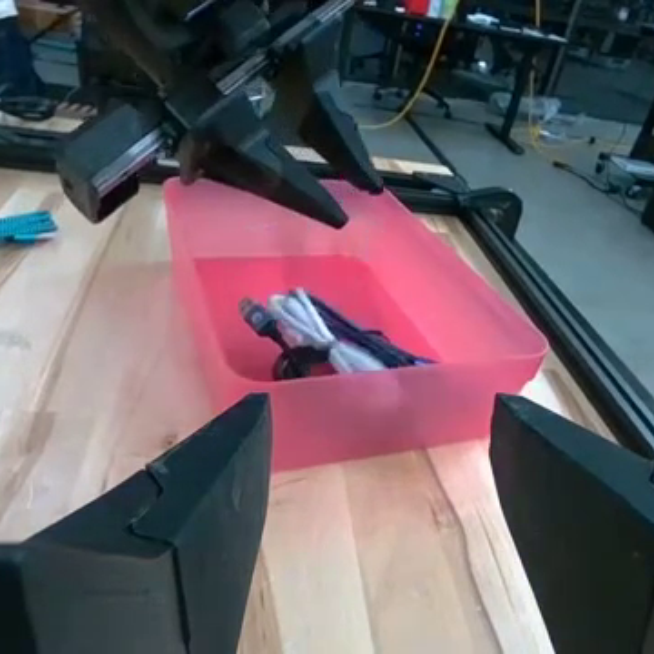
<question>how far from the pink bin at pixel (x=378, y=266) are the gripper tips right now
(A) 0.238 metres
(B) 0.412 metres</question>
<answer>B</answer>
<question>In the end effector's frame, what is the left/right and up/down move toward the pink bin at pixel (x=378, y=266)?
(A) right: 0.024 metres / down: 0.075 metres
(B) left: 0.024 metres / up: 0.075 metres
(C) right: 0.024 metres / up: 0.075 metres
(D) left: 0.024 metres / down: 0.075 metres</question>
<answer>A</answer>
